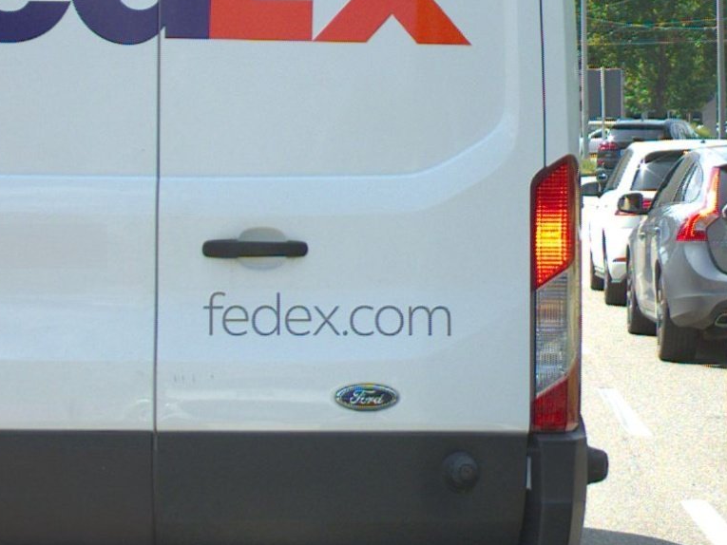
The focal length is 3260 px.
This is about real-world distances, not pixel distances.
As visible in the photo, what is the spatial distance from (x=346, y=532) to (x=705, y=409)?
11052mm

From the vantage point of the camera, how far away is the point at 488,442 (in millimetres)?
7291

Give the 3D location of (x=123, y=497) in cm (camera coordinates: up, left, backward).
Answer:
(-51, 55, -744)

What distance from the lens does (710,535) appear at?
1268 centimetres

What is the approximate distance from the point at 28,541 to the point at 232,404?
0.55 m

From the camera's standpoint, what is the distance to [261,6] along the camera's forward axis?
7.32 meters

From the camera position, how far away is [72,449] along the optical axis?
7.28m

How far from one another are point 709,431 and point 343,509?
9.84m

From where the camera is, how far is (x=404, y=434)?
23.8 ft

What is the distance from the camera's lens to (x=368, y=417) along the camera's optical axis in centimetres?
728

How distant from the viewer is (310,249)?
7300 millimetres

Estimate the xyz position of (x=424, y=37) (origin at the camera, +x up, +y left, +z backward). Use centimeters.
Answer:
(52, -14, -730)

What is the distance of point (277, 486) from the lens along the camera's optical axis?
725 cm

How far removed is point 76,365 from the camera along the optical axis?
728 cm

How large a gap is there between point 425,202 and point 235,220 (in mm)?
430

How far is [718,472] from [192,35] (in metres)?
8.05

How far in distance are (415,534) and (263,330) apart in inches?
22.2

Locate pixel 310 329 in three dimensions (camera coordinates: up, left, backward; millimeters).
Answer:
(-128, 119, -7280)
